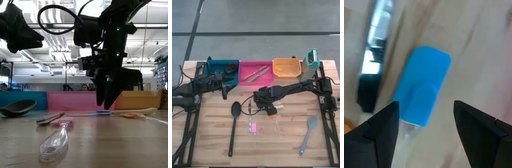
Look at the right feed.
Left or right: where is the black-and-metal handle at (370, 79) relative to the jaws?
Left, no doubt.
Along the gripper's forward direction, how far do the fingertips have left to the black-and-metal handle at (370, 79)?
10 mm.
distance left right from fingers to the blue-handled utensil at (423, 86)?
4 mm to the left, approximately.
What's the approach-axis offset to the blue-handled utensil at (423, 86) from the fingertips?
13 mm in the pointing direction.
